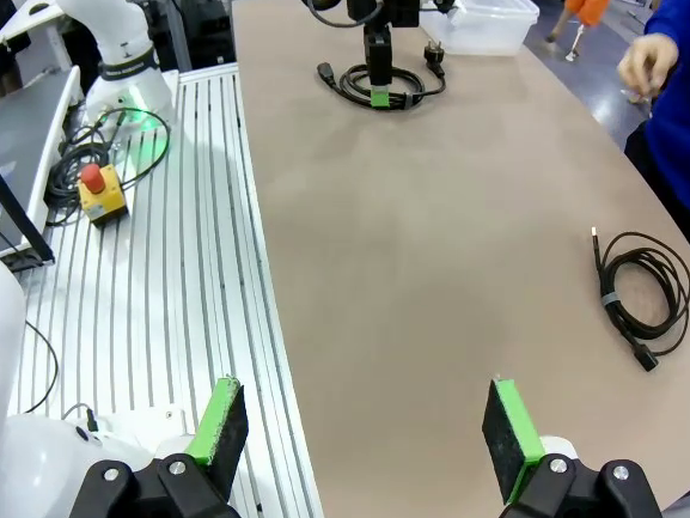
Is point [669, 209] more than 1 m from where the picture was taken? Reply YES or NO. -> NO
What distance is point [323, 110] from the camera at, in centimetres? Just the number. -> 63.1
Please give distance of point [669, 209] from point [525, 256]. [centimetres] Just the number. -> 41.5
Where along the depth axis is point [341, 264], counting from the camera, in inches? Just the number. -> 18.6
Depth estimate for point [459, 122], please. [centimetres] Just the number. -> 62.3
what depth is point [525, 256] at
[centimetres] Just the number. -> 48.5
